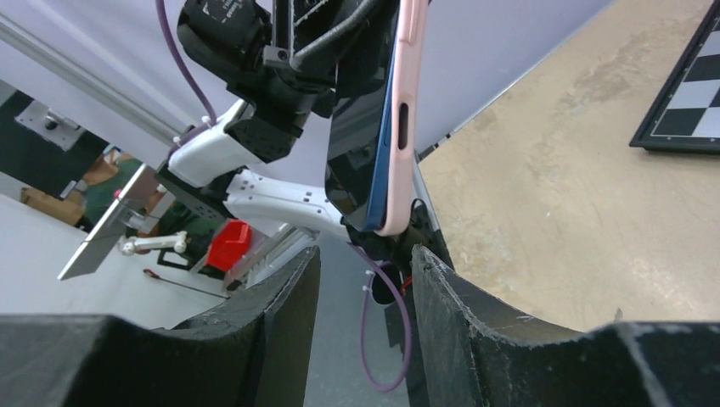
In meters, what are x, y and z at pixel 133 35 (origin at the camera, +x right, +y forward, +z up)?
(-0.431, 0.673, 0.321)

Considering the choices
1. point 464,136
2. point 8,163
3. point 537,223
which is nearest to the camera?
point 537,223

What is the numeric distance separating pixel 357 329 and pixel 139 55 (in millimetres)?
650

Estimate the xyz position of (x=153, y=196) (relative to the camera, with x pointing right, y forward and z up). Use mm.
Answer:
(-656, 1124, 38)

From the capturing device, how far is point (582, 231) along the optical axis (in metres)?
0.41

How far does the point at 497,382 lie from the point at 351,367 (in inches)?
21.13

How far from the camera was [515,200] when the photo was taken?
0.50 meters

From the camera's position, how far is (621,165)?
419 mm

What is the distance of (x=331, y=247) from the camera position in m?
0.79

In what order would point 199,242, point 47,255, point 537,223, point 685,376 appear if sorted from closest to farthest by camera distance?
point 685,376 < point 537,223 < point 199,242 < point 47,255

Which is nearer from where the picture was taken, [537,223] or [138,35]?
[537,223]

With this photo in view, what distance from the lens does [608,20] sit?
1.840 ft

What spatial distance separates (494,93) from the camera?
28.07 inches

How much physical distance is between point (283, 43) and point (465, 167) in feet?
1.51

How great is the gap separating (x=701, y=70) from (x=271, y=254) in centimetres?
92.4

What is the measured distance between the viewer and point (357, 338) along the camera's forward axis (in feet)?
1.89

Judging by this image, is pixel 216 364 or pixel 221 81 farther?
pixel 221 81

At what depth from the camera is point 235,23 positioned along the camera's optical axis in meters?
0.27

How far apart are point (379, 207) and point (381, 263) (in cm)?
41.6

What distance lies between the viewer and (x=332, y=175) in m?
0.21

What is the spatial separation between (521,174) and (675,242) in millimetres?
210

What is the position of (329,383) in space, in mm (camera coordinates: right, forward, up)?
(-57, 566, -271)

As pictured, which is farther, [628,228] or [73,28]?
[73,28]
